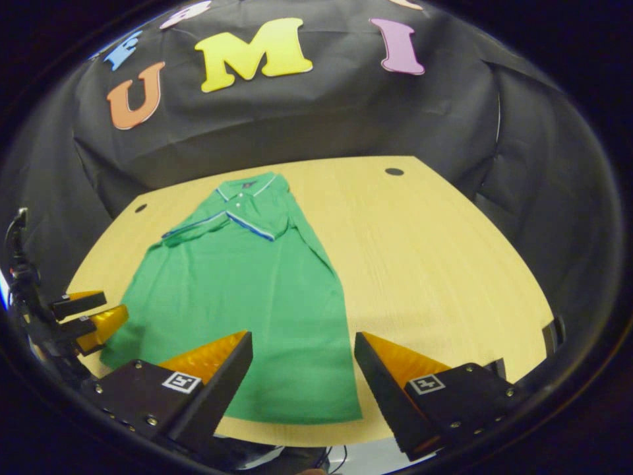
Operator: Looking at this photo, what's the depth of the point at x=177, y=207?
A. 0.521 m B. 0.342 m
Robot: A
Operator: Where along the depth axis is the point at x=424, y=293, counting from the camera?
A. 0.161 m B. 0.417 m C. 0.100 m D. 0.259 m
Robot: D
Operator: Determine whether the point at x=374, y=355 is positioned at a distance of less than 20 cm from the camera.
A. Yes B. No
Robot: A
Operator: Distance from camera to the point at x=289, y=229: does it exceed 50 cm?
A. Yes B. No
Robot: B
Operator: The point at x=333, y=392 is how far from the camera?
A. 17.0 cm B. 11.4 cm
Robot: A
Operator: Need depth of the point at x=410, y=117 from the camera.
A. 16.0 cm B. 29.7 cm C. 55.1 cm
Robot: C
